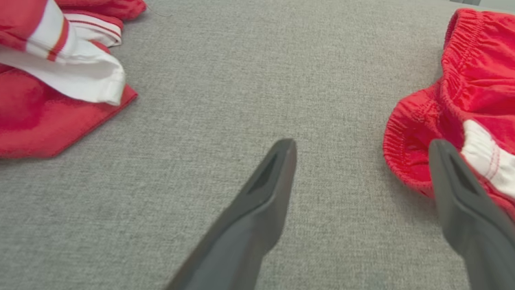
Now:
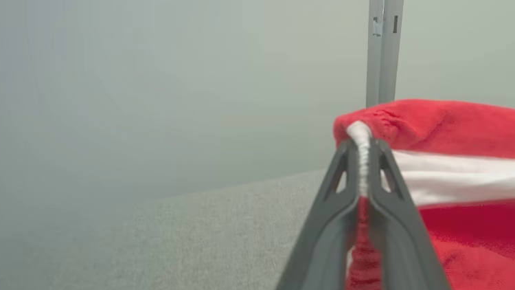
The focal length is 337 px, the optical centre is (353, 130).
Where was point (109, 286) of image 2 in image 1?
out of view
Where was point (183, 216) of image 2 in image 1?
out of view
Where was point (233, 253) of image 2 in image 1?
[318, 6]
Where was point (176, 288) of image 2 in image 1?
[266, 10]
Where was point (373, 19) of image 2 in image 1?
out of view
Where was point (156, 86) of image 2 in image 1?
out of view
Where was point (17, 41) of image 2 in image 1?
out of view
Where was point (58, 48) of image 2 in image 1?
out of view
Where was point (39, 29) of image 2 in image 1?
out of view
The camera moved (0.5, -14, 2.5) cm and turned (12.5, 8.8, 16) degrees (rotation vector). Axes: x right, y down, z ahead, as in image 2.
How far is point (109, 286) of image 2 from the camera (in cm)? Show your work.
Same point in image 1: out of view, so can't triangulate
Estimated depth ≈ 27.3 cm
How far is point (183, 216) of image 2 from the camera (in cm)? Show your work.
Same point in image 1: out of view, so can't triangulate
Estimated depth ≈ 35.4 cm
